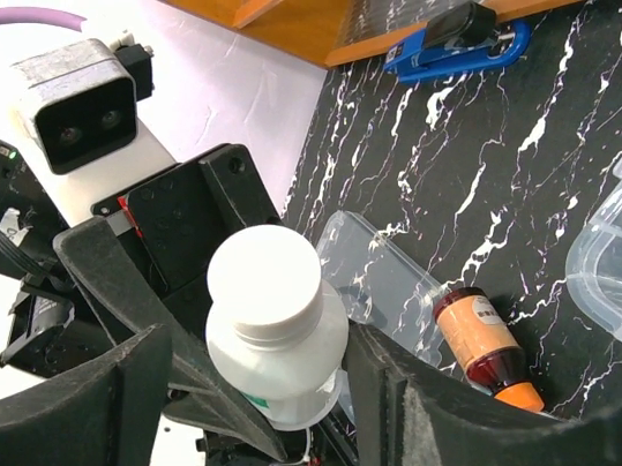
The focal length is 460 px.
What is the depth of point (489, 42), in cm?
37.4
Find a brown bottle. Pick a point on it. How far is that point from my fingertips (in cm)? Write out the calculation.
Where the fingertips would meet: at (258, 332), depth ≈ 14.9 cm
Brown bottle: at (485, 346), depth ≈ 32.0 cm
Forward = object depth − fingertip depth = 32.0 − 14.9 = 17.1 cm
Right of the fingertips ≈ 15.1 cm
Down from the fingertips ≈ 3.0 cm
Distance = √(forward² + right² + down²) = √(17.1² + 15.1² + 3.0²) = 23.0 cm
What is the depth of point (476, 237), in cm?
39.0
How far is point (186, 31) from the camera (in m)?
0.599
